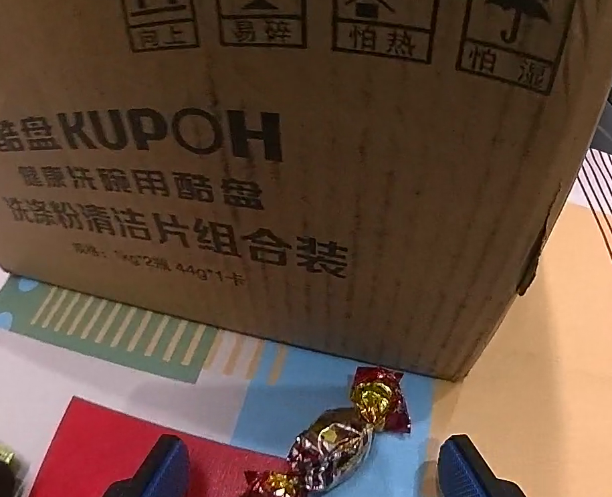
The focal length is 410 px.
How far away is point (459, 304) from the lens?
0.105 meters

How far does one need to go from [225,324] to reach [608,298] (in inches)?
7.27

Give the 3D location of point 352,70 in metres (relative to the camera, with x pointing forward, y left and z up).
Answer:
(0.070, -0.008, 0.033)

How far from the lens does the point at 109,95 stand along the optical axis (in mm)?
87

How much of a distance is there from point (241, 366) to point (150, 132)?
90mm

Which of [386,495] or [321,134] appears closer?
[321,134]

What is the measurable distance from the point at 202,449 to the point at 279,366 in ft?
0.134

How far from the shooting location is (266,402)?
0.134m

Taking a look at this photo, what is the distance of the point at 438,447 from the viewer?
12.0 centimetres

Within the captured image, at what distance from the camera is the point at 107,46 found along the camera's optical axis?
7.7cm

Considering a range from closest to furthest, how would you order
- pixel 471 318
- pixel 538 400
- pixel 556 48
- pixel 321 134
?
pixel 556 48 < pixel 321 134 < pixel 471 318 < pixel 538 400

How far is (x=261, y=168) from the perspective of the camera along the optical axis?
9.3 centimetres

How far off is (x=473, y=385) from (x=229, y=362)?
0.091m

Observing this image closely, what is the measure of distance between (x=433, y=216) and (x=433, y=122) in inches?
0.92

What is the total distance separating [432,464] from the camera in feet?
0.378

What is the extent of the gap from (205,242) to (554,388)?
13.8 cm

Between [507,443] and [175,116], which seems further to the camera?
[507,443]

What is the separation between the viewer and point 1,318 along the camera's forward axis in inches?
6.48

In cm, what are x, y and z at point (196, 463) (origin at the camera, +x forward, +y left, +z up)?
(11.7, 3.6, -6.8)

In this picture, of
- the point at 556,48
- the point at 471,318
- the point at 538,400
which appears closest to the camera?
the point at 556,48

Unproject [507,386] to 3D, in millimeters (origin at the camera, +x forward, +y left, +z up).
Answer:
(135, -76, -49)

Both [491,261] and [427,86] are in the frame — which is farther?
[491,261]

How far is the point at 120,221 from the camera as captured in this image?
122 mm
